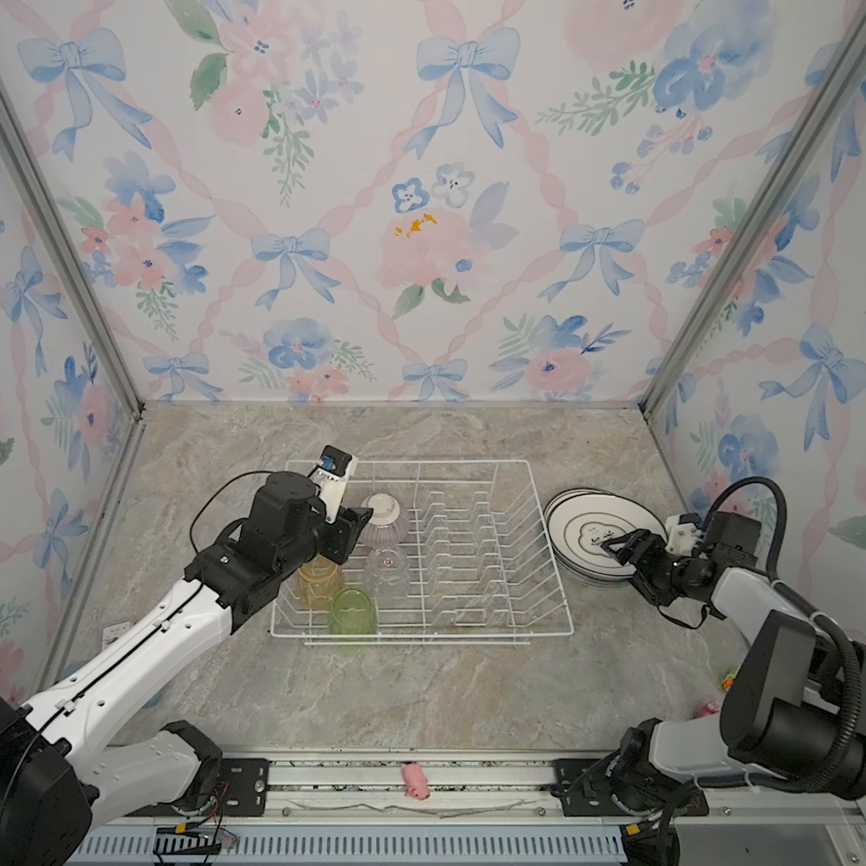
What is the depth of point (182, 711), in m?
0.821
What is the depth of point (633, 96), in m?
0.799
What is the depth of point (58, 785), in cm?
38.5
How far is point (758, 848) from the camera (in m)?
0.716
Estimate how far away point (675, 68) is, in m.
0.772
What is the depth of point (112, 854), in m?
0.712
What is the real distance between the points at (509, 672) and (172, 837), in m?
0.540
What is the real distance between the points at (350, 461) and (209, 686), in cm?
45.0
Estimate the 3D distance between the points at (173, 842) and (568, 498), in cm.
84.4
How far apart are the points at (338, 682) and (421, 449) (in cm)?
51.0
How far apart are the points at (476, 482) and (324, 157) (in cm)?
65.1
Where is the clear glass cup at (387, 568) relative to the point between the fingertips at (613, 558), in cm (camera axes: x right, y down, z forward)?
-39.0, 0.4, -6.6
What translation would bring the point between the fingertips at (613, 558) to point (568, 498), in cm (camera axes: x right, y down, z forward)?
-3.7, -9.5, 10.5
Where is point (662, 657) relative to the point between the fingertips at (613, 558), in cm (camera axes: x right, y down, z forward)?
5.8, 15.3, -4.6
